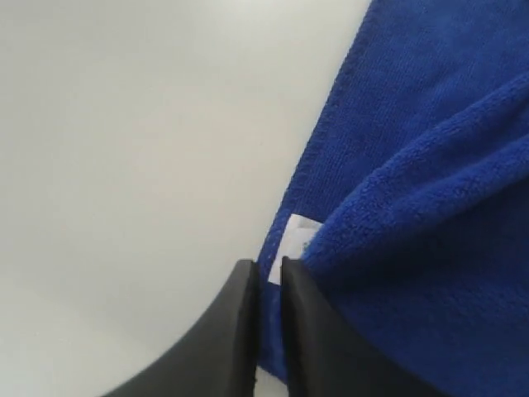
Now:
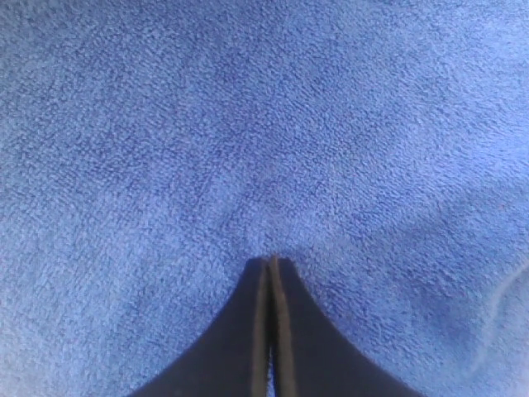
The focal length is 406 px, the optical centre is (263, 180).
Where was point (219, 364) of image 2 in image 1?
on the gripper
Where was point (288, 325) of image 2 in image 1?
on the gripper
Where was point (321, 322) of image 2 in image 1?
on the gripper
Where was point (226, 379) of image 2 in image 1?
on the gripper
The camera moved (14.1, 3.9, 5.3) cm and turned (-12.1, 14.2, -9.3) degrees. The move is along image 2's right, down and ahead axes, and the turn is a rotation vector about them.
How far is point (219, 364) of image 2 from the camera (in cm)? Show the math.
Same point in image 1: it moves with the camera, so can't triangulate
Estimated depth ~ 6.8 cm
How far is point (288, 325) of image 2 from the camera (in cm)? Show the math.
Same point in image 1: it moves with the camera, so can't triangulate
Estimated depth ~ 8.1 cm
